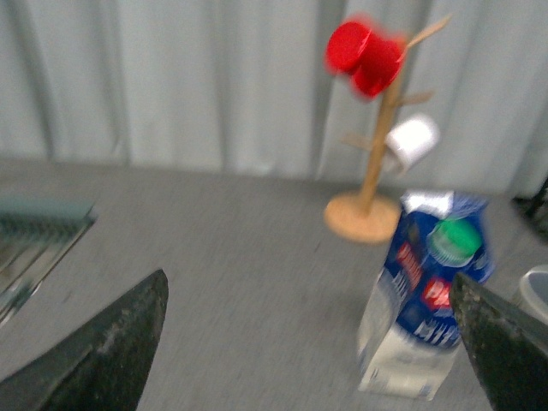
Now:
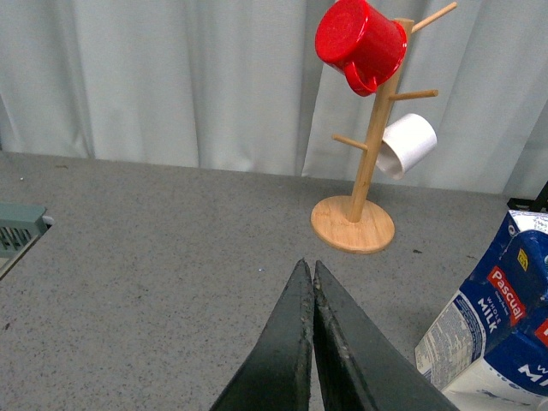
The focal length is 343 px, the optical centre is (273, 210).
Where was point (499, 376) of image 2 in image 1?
moved
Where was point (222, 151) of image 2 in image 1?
[243, 155]
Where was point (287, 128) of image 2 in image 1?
[302, 134]
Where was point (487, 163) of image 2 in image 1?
[492, 164]
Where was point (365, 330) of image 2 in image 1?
on the gripper
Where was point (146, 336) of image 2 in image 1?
[180, 310]
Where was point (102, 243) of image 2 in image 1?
[140, 235]
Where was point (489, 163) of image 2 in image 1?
[493, 163]
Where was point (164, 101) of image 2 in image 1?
[193, 112]
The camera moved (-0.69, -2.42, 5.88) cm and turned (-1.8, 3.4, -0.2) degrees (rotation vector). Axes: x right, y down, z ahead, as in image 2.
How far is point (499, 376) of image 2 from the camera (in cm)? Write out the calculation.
Match in image 1: it moved, so can't triangulate
Depth by eye: about 24.4 cm
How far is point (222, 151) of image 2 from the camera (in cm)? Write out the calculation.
Match in image 1: (243, 155)
Lens distortion: small
With the camera's turn undone = (243, 155) rotated by (1.8, -3.4, 0.2) degrees = (222, 143)
Parallax in y = 143 - 151 = -8 px, too small to triangulate
Depth by eye: about 64.5 cm
